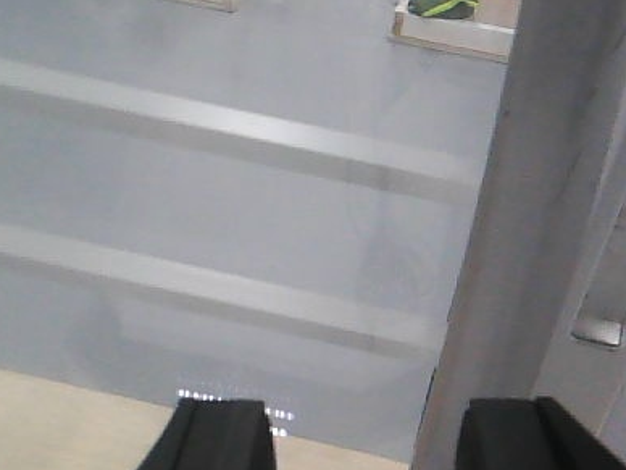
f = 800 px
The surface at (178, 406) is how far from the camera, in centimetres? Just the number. 10.7
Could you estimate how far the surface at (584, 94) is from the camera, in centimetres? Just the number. 20.7
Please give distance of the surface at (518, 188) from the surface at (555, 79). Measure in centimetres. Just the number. 3.0
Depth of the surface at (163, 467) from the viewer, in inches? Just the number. 3.8
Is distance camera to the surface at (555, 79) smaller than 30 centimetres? yes
